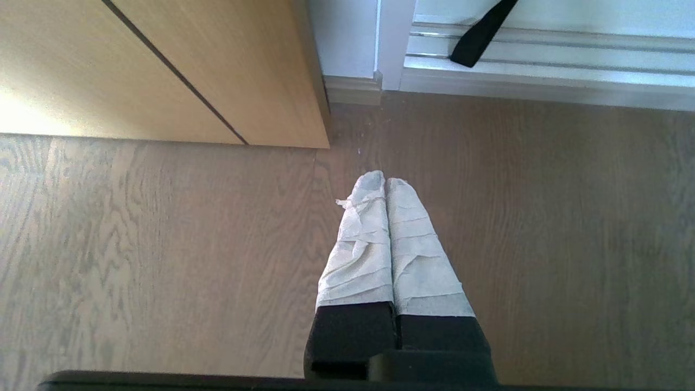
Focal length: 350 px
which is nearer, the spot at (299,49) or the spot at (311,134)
The spot at (299,49)
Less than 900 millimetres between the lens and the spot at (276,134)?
Yes
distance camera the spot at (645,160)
About 636 millimetres
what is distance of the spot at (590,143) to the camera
About 644 millimetres
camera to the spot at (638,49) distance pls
About 601 millimetres
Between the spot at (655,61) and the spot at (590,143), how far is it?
About 160 millimetres
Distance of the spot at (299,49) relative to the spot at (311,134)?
About 231 millimetres
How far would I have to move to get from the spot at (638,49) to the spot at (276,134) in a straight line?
About 637 millimetres
